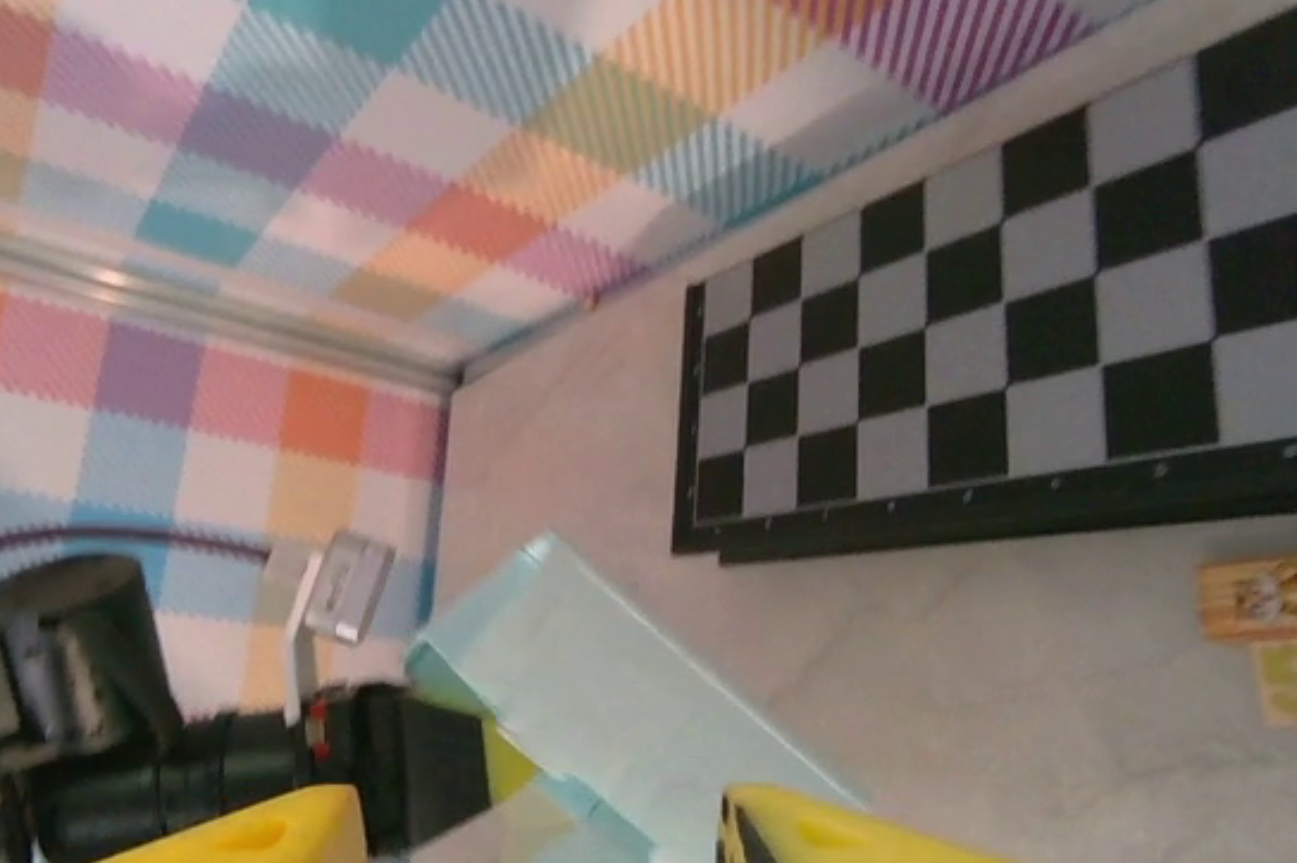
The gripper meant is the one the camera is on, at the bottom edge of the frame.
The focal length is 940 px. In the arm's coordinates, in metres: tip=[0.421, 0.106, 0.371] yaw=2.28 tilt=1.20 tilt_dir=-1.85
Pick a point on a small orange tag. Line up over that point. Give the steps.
Small orange tag: at (1250, 601)
Spot straight below the gripper: right of the image
Gap right in the image ≈ -0.038 m
Gap up in the image ≈ 0.094 m
Image right, in the arm's axes = (cos(yaw), sin(yaw)) = (cos(2.28), sin(2.28)) = (-0.651, 0.759)
Image up, in the arm's axes = (-sin(yaw), cos(yaw)) = (-0.759, -0.651)
Move = gap right × image right + gap up × image up = -0.038 × (-0.651, 0.759) + 0.094 × (-0.759, -0.651) = (-0.047, -0.090) m
Target = tip + move = (0.421, 0.106) + (-0.047, -0.090) = (0.374, 0.016) m
Distance to move = √((-0.047)² + (-0.090)²) = 0.102 m
Already lined up (within 0.02 m)? 0.102 ≥ 0.02, so no
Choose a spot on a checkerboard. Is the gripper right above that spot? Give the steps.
Checkerboard: at (962, 313)
Spot straight below the gripper: right of the image
Gap right in the image ≈ -0.100 m
Gap up in the image ≈ 0.244 m
Image right, in the arm's axes = (cos(yaw), sin(yaw)) = (cos(2.28), sin(2.28)) = (-0.651, 0.759)
Image up, in the arm's axes = (-sin(yaw), cos(yaw)) = (-0.759, -0.651)
Move = gap right × image right + gap up × image up = -0.100 × (-0.651, 0.759) + 0.244 × (-0.759, -0.651) = (-0.120, -0.235) m
Target = tip + move = (0.421, 0.106) + (-0.120, -0.235) = (0.301, -0.129) m
Distance to move = √((-0.120)² + (-0.235)²) = 0.264 m
Lined up (within 0.02 m)? 0.264 ≥ 0.02, so no
